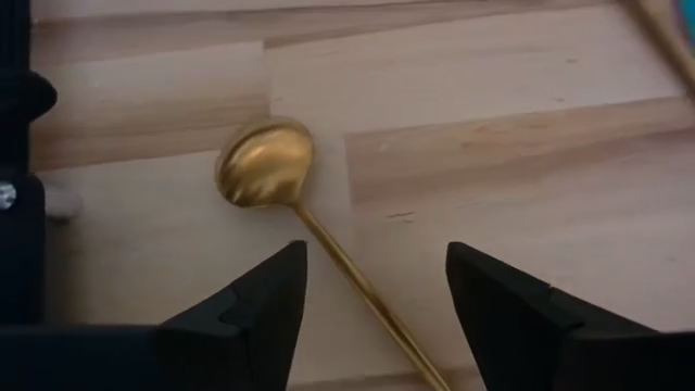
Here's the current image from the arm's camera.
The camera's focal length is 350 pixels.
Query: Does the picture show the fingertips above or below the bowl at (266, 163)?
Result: below
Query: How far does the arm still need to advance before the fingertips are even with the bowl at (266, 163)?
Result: 0.021 m
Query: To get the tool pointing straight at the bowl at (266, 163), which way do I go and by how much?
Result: left by 0.039 m, up by 0.025 m
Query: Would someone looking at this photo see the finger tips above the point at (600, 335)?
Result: yes
